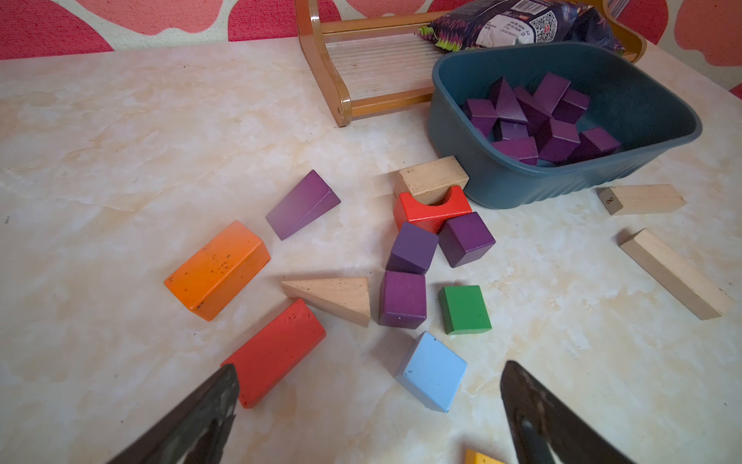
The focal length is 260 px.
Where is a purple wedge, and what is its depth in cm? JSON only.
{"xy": [302, 205], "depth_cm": 22.2}
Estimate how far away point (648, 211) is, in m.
0.26
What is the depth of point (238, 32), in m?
0.40
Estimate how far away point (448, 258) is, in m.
0.22
